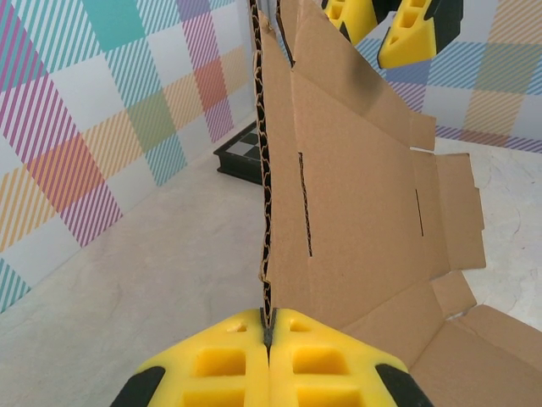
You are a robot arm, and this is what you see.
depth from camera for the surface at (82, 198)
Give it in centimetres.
52.0 cm
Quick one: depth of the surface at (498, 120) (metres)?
0.671 m
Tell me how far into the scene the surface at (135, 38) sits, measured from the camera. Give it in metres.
0.529 m
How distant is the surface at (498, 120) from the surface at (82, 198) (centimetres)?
79.4 cm
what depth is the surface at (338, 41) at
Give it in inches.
7.6 in
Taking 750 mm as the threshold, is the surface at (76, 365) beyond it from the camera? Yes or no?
no
